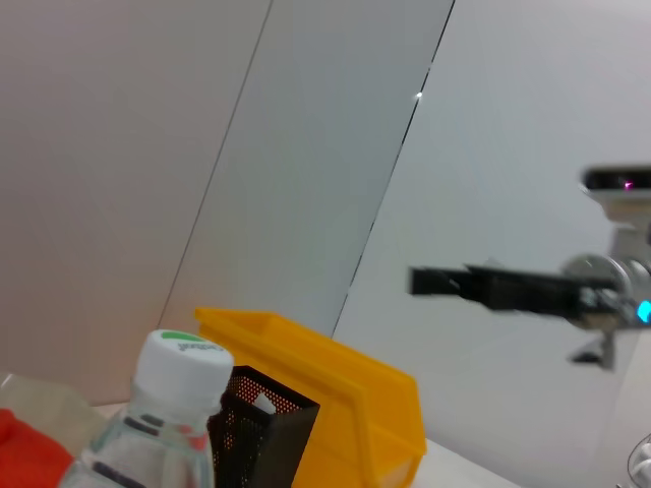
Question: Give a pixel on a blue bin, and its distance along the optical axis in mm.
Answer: I don't see the blue bin anywhere in the frame.

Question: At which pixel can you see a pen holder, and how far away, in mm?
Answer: column 258, row 432, 397 mm

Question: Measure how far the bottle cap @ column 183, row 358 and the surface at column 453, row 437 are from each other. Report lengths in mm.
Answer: Approx. 777 mm

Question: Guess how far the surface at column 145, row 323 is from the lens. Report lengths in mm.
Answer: Approx. 614 mm

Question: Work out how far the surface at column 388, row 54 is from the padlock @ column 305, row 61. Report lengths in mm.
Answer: This photo doesn't show any padlock.

